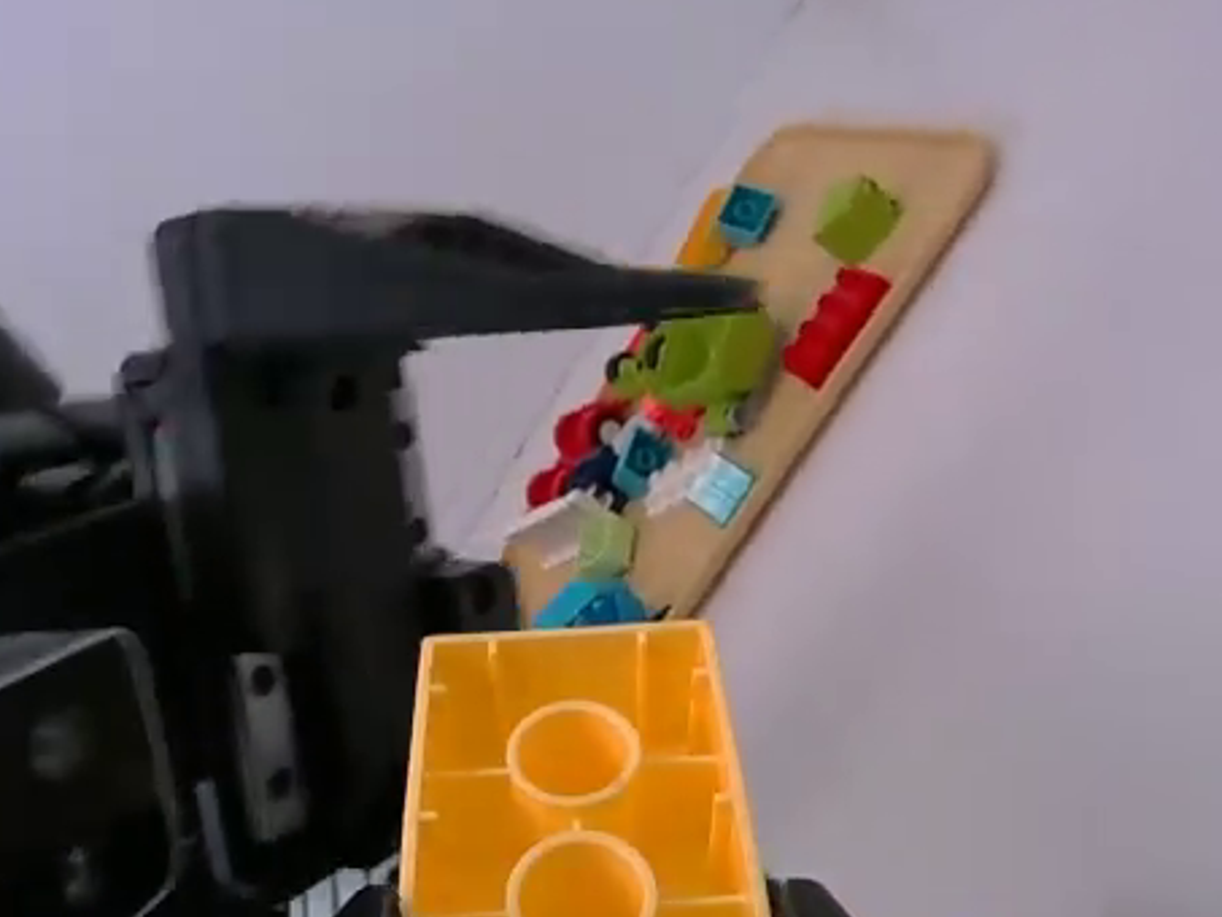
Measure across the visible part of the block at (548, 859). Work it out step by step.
Real size ~ 3.2 cm
Endpoints: (399, 870), (755, 846)
Apparent size = sqrt((755 - 399)**2 + (870 - 846)**2) = 357 px
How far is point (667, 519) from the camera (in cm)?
62.3
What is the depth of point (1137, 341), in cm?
39.8
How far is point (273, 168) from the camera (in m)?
0.773
